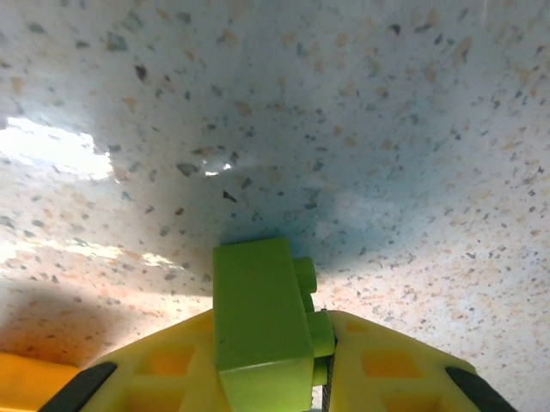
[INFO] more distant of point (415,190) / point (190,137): Point (415,190)
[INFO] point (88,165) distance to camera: 0.067 m
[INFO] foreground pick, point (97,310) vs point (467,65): Point (467,65)
